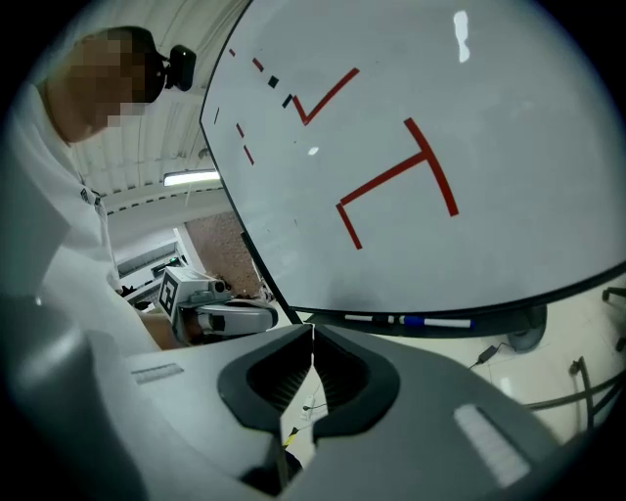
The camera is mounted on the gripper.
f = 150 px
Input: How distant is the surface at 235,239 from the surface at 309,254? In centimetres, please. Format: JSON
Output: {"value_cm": 427.4}
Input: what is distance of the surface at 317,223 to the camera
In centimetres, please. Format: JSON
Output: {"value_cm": 27.0}
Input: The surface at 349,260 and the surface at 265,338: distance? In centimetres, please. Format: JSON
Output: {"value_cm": 20.3}
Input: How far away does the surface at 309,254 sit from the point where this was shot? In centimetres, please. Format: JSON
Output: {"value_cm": 32.0}
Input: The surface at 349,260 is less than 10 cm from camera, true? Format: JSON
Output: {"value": false}
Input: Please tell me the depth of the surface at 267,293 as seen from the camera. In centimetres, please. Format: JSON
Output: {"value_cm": 344.5}
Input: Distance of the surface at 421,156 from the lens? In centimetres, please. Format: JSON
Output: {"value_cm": 13.0}
